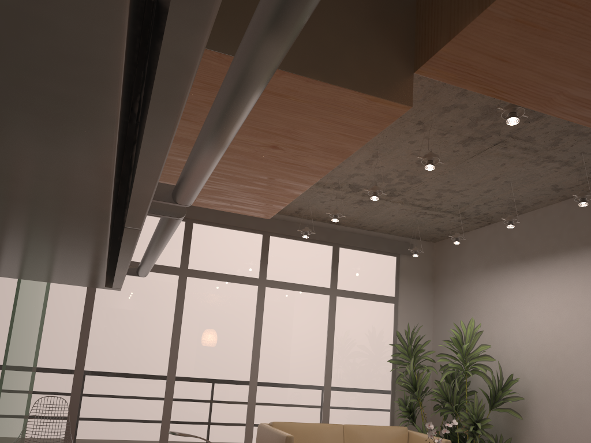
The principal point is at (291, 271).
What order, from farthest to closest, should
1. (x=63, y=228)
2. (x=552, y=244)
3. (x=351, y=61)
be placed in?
(x=552, y=244) > (x=351, y=61) > (x=63, y=228)

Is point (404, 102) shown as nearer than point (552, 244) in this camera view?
Yes

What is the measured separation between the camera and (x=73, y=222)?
54cm

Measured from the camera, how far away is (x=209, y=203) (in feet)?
13.2

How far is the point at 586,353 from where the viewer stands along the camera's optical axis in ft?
16.6

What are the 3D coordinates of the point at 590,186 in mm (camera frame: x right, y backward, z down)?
(2987, -5089, -849)

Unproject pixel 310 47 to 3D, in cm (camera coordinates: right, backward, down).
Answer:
(8, -221, -97)

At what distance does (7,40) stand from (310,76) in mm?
2108

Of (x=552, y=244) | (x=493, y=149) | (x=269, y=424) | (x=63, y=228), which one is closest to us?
(x=63, y=228)

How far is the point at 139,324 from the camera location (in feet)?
19.7

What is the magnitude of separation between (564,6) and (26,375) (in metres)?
3.32

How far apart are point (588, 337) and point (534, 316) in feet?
2.34

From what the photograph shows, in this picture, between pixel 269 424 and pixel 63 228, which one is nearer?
pixel 63 228

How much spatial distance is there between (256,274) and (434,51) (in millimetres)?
4613

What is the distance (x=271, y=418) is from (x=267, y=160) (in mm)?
4154

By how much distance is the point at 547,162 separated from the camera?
463 cm

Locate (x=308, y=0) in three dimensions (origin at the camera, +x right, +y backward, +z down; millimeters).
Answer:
(7, -224, -119)

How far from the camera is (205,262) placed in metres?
6.40

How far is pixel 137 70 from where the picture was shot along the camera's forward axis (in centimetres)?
115

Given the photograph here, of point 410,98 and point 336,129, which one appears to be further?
point 336,129

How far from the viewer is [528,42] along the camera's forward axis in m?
2.12

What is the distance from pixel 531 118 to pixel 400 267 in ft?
12.1

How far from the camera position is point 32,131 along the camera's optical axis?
12.6 inches
